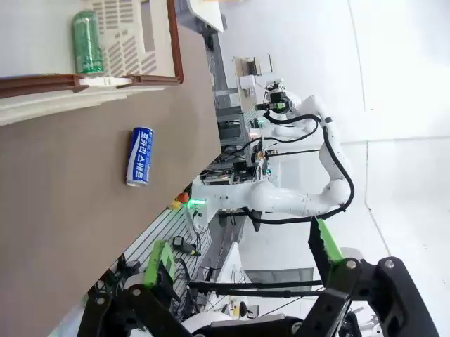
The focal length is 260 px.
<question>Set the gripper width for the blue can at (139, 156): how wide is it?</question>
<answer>0.053 meters</answer>
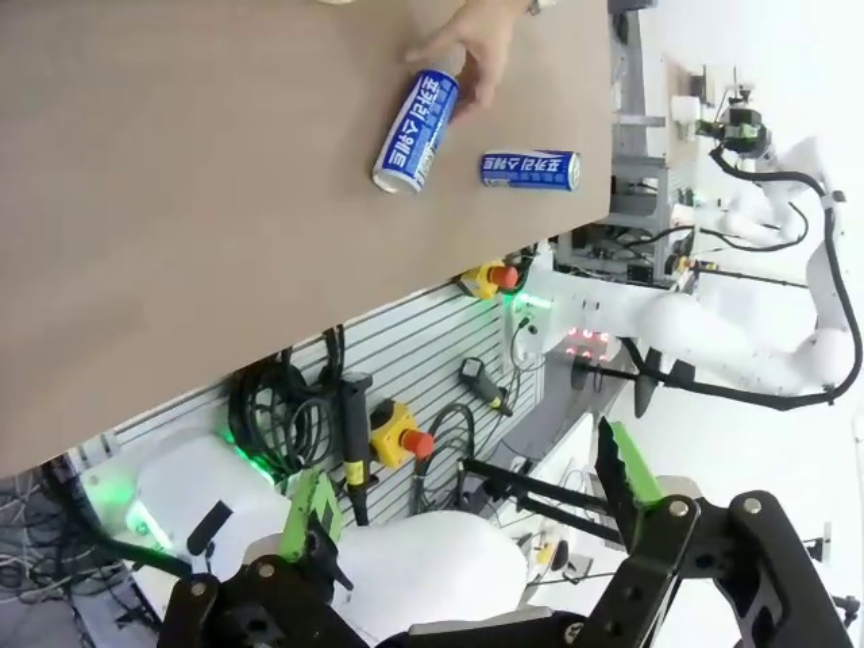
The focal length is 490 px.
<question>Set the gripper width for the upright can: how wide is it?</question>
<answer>0.048 meters</answer>
